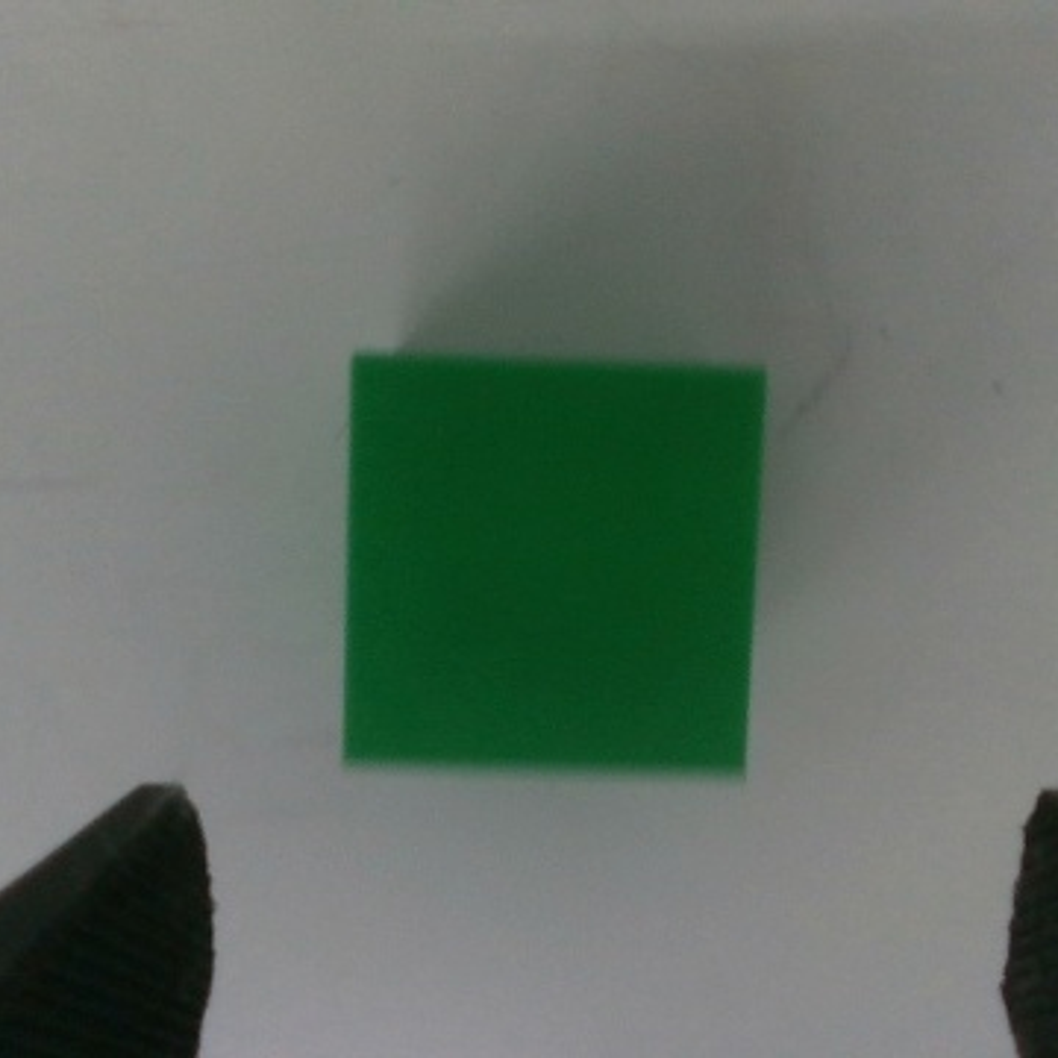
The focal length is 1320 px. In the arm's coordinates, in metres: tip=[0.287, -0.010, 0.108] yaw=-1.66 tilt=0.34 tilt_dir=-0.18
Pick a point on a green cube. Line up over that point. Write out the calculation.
Green cube: pixel (551, 559)
Spot straight below the gripper: (579, 802)
Gap right in the image ~ -0.004 m
Gap up in the image ~ 0.029 m
Image right, in the arm's axes = (cos(yaw), sin(yaw)) = (cos(-1.66), sin(-1.66)) = (-0.089, -0.996)
Image up, in the arm's axes = (-sin(yaw), cos(yaw)) = (0.996, -0.089)
Move = gap right * image right + gap up * image up = -0.004 * (-0.089, -0.996) + 0.029 * (0.996, -0.089) = (0.029, 0.001) m
New position = tip + move = (0.287, -0.010) + (0.029, 0.001) = (0.316, -0.009) m
Length of the move = sqrt(0.029**2 + 0.001**2) = 0.029 m
Lined up before moving (within 0.02 m)? 0.029 >= 0.02, so no
